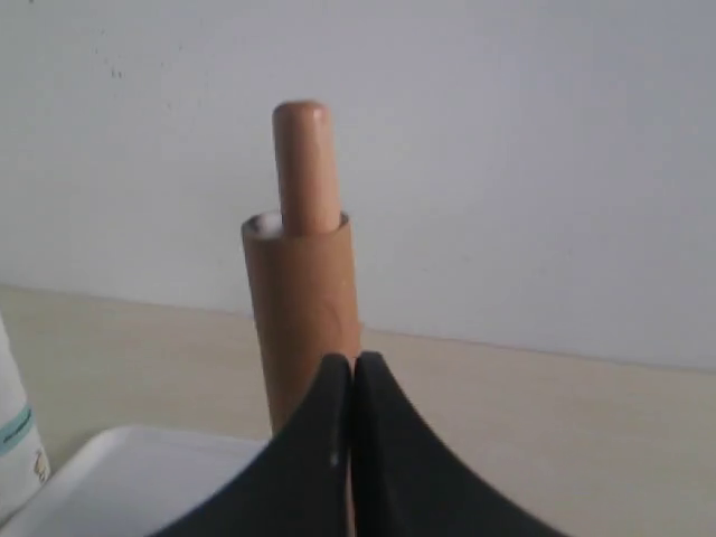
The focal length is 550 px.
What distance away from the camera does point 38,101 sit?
727 mm

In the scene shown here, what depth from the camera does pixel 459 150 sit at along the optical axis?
0.57m

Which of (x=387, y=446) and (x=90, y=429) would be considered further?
(x=90, y=429)

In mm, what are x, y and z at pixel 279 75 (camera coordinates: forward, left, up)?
(605, 84, 186)

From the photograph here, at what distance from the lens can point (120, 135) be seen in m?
0.70

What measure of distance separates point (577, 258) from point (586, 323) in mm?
75

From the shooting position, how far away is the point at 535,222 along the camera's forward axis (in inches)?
22.43

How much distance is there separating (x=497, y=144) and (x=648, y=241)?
172 mm

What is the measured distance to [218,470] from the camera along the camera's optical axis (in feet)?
1.53

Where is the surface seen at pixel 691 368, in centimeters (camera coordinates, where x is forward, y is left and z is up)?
(57.2, -34.5, -12.6)

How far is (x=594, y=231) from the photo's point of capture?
553 mm

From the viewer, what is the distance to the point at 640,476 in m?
0.44

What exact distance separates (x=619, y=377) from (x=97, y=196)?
2.217 feet

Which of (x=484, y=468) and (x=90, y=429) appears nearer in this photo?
(x=484, y=468)

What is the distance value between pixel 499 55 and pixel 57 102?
0.56 m

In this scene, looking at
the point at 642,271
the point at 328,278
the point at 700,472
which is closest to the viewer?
the point at 328,278

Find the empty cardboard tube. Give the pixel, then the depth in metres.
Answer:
(303, 324), 0.235 metres

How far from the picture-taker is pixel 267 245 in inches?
8.85
